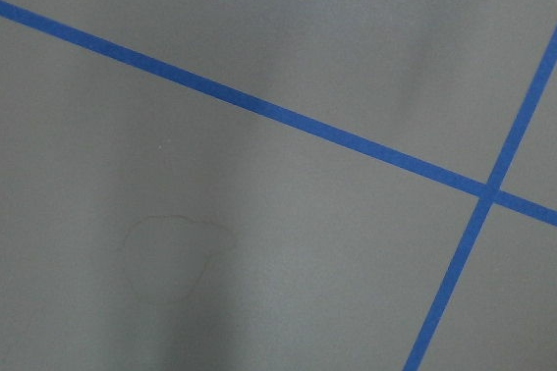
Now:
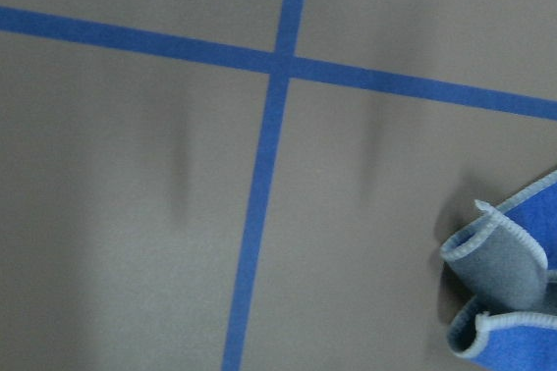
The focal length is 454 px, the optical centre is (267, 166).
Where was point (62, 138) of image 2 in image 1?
[335, 209]
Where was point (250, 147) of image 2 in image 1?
[453, 242]
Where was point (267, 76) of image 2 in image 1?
[477, 198]
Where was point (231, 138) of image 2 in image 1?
[442, 233]
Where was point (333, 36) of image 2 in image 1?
[529, 181]
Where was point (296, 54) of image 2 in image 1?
[501, 188]
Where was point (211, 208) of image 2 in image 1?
[416, 277]
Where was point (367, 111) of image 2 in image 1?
[541, 236]
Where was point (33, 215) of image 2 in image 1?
[302, 253]
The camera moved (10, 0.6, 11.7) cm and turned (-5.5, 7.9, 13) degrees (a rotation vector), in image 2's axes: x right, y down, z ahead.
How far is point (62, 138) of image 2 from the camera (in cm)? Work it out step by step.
Same point in image 1: (335, 209)
Lens distortion: small
Corrected for the turn = (335, 209) rotated by (5.5, -7.9, -13) degrees = (275, 156)
Shift in x = 275 − 62 = 213 px
Pixels from centre = 275 − 267 = 8 px
Depth = (focal length × move right − pixels from centre × move ahead) / shift = (454 × 10 − 8 × 11.7) / 213 = (4540 − 93.6) / 213 = 4446.4 / 213 = 20.9 cm
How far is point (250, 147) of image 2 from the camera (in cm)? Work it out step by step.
Same point in image 1: (453, 242)
Lens distortion: small
Corrected for the turn = (453, 242) rotated by (5.5, -7.9, -13) degrees = (389, 161)
Shift in x = 389 − 250 = 139 px
Pixels from centre = 389 − 267 = 122 px
Depth = (focal length × move right − pixels from centre × move ahead) / shift = (454 × 10 − 122 × 11.7) / 139 = (4540 − 1427.4) / 139 = 3112.6 / 139 = 22.4 cm
